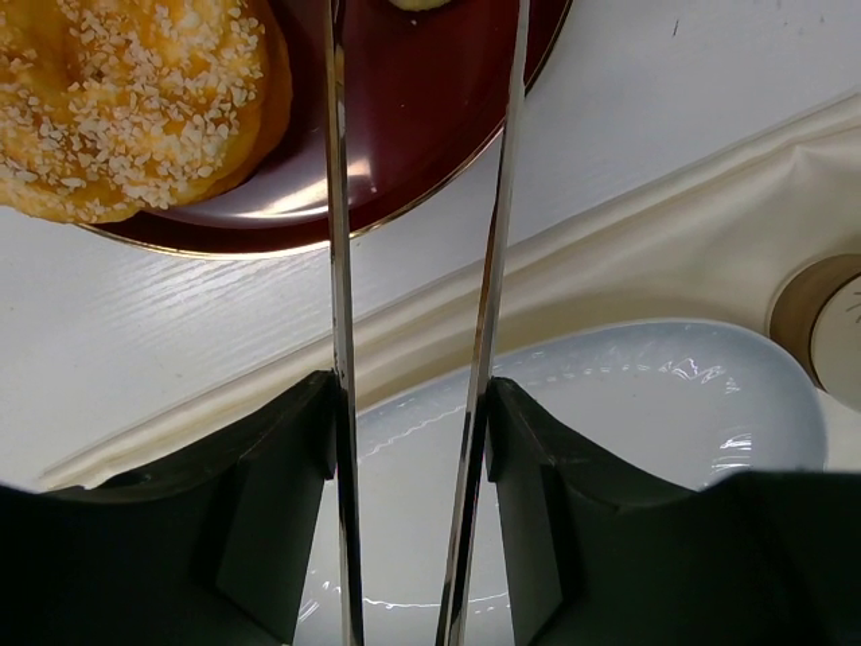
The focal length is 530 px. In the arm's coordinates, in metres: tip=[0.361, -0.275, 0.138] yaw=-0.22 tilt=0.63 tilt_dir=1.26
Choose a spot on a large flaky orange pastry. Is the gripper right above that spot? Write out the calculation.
Large flaky orange pastry: pixel (141, 104)
Spot straight below the gripper: (405, 300)
Offset right in the image: about -0.078 m
Offset up in the image: about 0.079 m
Image right, in the arm's axes = (cos(yaw), sin(yaw)) = (cos(-0.22), sin(-0.22)) = (0.976, -0.218)
Image up, in the arm's axes = (-sin(yaw), cos(yaw)) = (0.218, 0.976)
Move = offset right * image right + offset up * image up = -0.078 * (0.976, -0.218) + 0.079 * (0.218, 0.976) = (-0.059, 0.094) m
Goal = tip + move = (0.361, -0.275) + (-0.059, 0.094) = (0.302, -0.181) m
Length of the move = sqrt((-0.059)^2 + 0.094^2) = 0.111 m
Lined up (within 0.02 m)? 0.111 >= 0.02, so no
